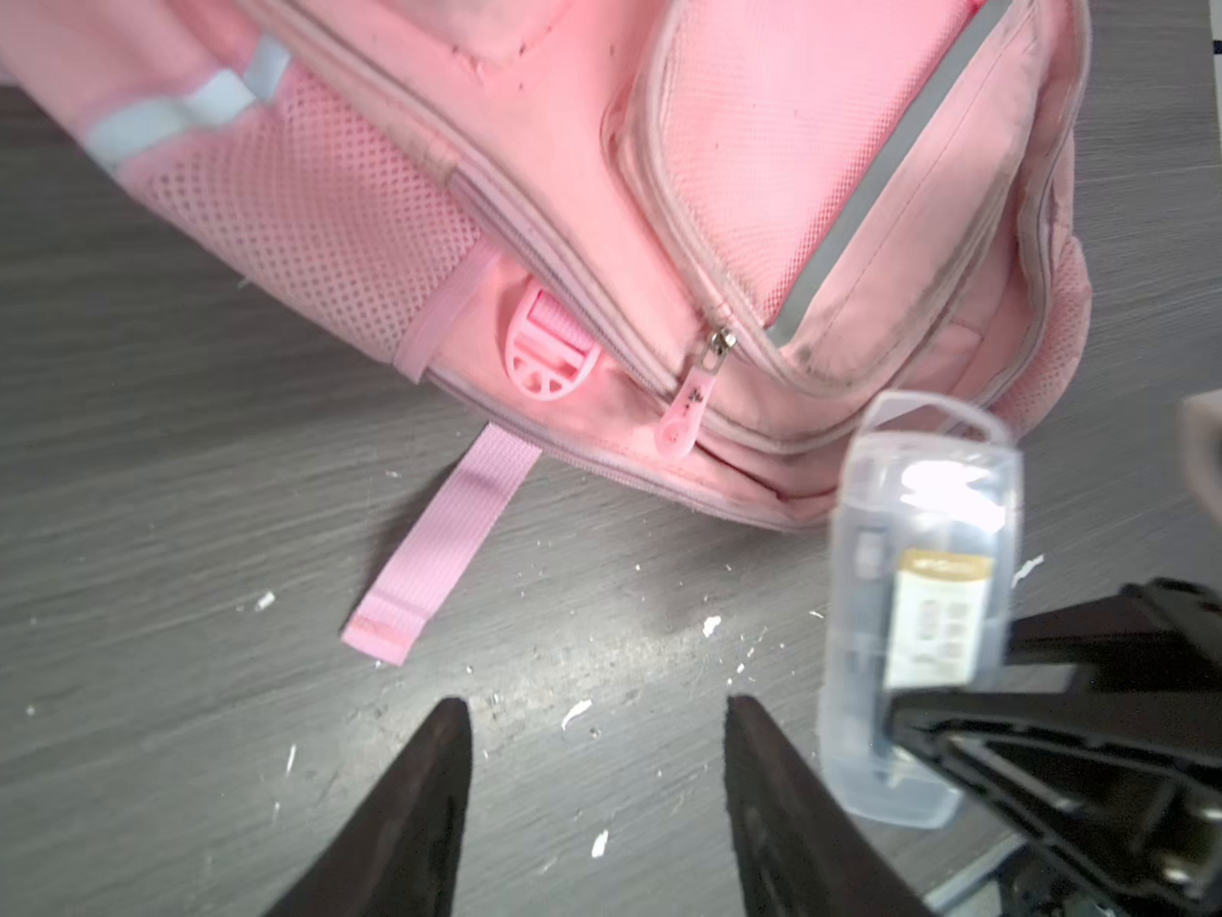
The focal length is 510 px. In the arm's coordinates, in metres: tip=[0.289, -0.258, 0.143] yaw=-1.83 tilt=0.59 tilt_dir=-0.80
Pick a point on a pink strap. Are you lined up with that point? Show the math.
Pink strap: pixel (418, 578)
Going straight down, the gripper lands at: (482, 581)
Offset right in the image ~ -0.026 m
Offset up in the image ~ 0.005 m
Image right, in the arm's axes = (cos(yaw), sin(yaw)) = (cos(-1.83), sin(-1.83)) = (-0.256, -0.967)
Image up, in the arm's axes = (-sin(yaw), cos(yaw)) = (0.967, -0.256)
Move = offset right * image right + offset up * image up = -0.026 * (-0.256, -0.967) + 0.005 * (0.967, -0.256) = (0.011, 0.024) m
Target = tip + move = (0.289, -0.258) + (0.011, 0.024) = (0.300, -0.234) m
Distance to move = sqrt(0.011**2 + 0.024**2) = 0.026 m
Lined up (within 0.02 m)? 0.026 >= 0.02, so no
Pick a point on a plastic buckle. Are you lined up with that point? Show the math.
Plastic buckle: pixel (551, 351)
Going straight down, the gripper lands at: (482, 581)
Offset right in the image ~ 0.020 m
Offset up in the image ~ 0.085 m
Image right, in the arm's axes = (cos(yaw), sin(yaw)) = (cos(-1.83), sin(-1.83)) = (-0.256, -0.967)
Image up, in the arm's axes = (-sin(yaw), cos(yaw)) = (0.967, -0.256)
Move = offset right * image right + offset up * image up = 0.020 * (-0.256, -0.967) + 0.085 * (0.967, -0.256) = (0.077, -0.041) m
Target = tip + move = (0.289, -0.258) + (0.077, -0.041) = (0.366, -0.299) m
Distance to move = sqrt(0.077**2 + (-0.041)**2) = 0.087 m
Lined up (within 0.02 m)? 0.087 >= 0.02, so no
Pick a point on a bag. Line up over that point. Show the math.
Bag: pixel (668, 221)
Going straight down, the gripper lands at: (482, 581)
Offset right in the image ~ 0.040 m
Offset up in the image ~ 0.111 m
Image right, in the arm's axes = (cos(yaw), sin(yaw)) = (cos(-1.83), sin(-1.83)) = (-0.256, -0.967)
Image up, in the arm's axes = (-sin(yaw), cos(yaw)) = (0.967, -0.256)
Move = offset right * image right + offset up * image up = 0.040 * (-0.256, -0.967) + 0.111 * (0.967, -0.256) = (0.097, -0.067) m
Target = tip + move = (0.289, -0.258) + (0.097, -0.067) = (0.386, -0.325) m
Distance to move = sqrt(0.097**2 + (-0.067)**2) = 0.118 m
Already lined up (within 0.02 m)? 0.118 >= 0.02, so no
